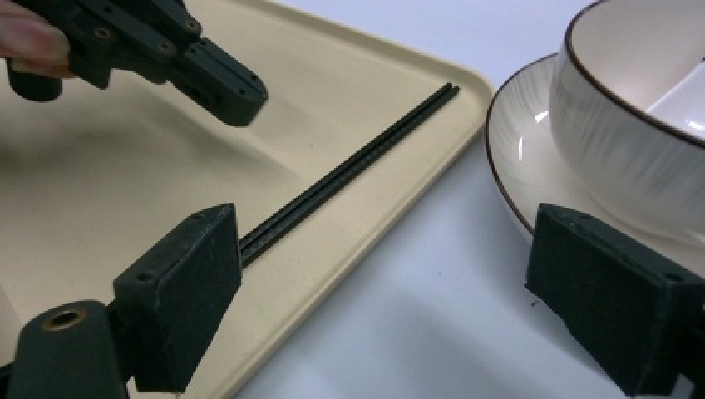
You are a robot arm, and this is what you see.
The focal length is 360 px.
<question>What distance is the white bowl at (632, 125) from the camera at? Tell me briefly.</question>
<answer>Maybe 10.3 cm.</answer>
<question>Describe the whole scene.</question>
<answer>A beige tray with a pair of black chopsticks on it rests on a white surface, and a dark-rimmed bowl and plate sit to the right. Two black gripper jaws are in the foreground. At the upper left, part of a hand is visible next to another black mechanical part above the tray.</answer>
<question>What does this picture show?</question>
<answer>A robot gripper's black jaws are open above a white surface, near a beige tray holding black chopsticks and a white bowl on a plate.</answer>
<question>What's the camera depth reading for the dark-rimmed plate at (514, 142)? Answer in a sentence.</question>
<answer>The dark-rimmed plate at (514, 142) sits about 17.5 cm away.</answer>
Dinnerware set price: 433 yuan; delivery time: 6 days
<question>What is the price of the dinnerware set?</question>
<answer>The dinnerware set costs 433 yuan.</answer>
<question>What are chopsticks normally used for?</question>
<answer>Picking up and eating food</answer>
<question>the beige tray at (125, 167) or point (519, 343) nearer to camera
Answer in a sentence.</question>
<answer>That would be point (519, 343).</answer>
